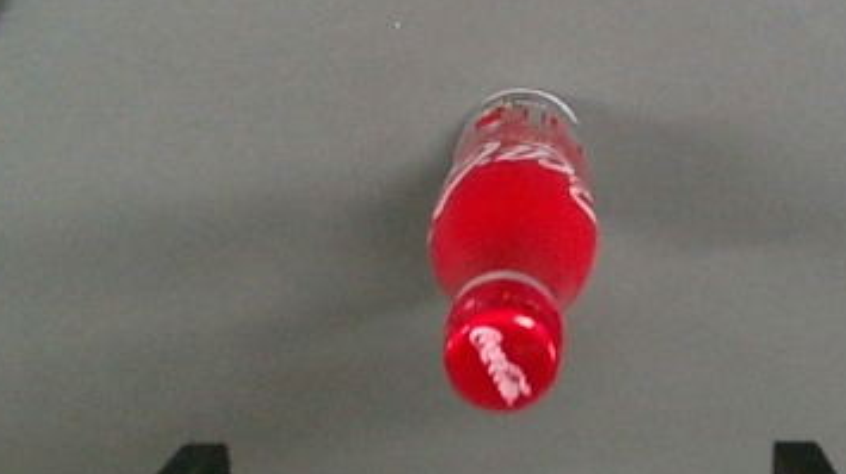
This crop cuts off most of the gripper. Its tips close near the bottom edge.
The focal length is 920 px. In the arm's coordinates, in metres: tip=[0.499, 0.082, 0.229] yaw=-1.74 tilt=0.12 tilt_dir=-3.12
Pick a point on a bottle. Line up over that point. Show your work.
Bottle: pixel (515, 215)
Going straight down, the gripper lands at: (500, 338)
Offset right in the image ≈ 0.003 m
Offset up in the image ≈ 0.010 m
Image right, in the arm's axes = (cos(yaw), sin(yaw)) = (cos(-1.74), sin(-1.74)) = (-0.168, -0.986)
Image up, in the arm's axes = (-sin(yaw), cos(yaw)) = (0.986, -0.168)
Move = offset right · image right + offset up · image up = 0.003 · (-0.168, -0.986) + 0.010 · (0.986, -0.168) = (0.009, -0.005) m
Goal = tip + move = (0.499, 0.082) + (0.009, -0.005) = (0.508, 0.077) m
Length of the move = √(0.009² + (-0.005)²) = 0.010 m
Lined up before moving (within 0.02 m)? 0.010 < 0.02, so yes
